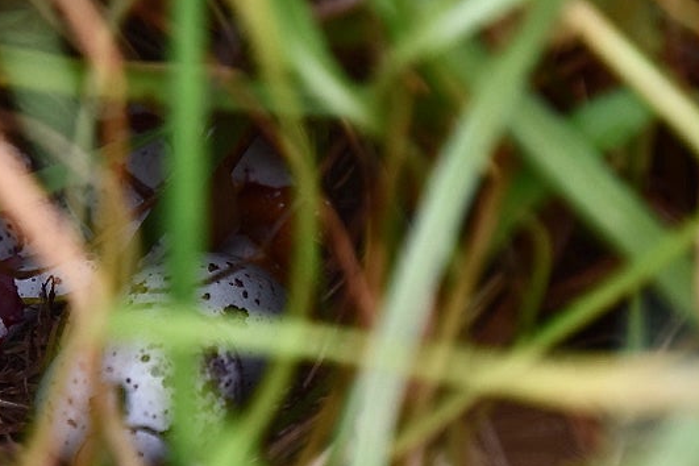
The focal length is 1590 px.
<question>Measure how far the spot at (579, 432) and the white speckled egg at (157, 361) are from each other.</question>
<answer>The distance from the spot at (579, 432) to the white speckled egg at (157, 361) is 5.9 cm.</answer>
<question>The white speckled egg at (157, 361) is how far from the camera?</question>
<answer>The distance from the camera to the white speckled egg at (157, 361) is 18.1 cm.</answer>
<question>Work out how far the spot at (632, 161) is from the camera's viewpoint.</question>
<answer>The spot at (632, 161) lies at roughly 13.5 cm from the camera.</answer>
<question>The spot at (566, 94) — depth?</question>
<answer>The estimated depth of the spot at (566, 94) from the camera is 13.8 cm.</answer>
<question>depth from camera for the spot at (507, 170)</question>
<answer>The spot at (507, 170) is at a depth of 13.4 cm.</answer>
